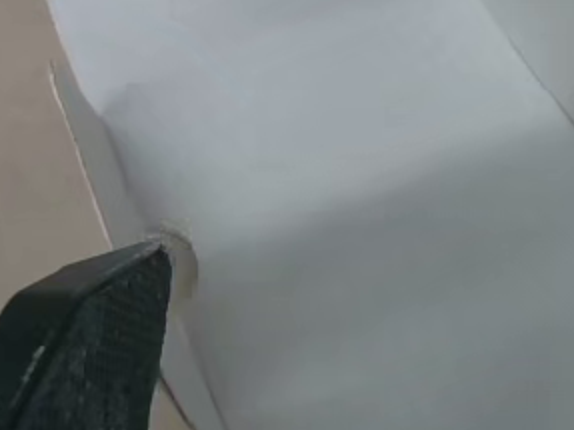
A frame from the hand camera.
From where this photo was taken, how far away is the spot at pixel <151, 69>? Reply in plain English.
It's roughly 0.166 m from the lens.
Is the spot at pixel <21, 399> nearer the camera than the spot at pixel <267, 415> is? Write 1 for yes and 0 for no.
1
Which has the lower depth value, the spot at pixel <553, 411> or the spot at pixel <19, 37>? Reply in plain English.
The spot at pixel <553, 411> is closer to the camera.
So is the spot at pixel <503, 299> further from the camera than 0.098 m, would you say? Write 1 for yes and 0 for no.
1
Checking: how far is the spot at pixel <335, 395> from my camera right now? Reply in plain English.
Close to 0.125 m.
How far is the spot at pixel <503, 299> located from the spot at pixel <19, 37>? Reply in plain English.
0.119 m or so.
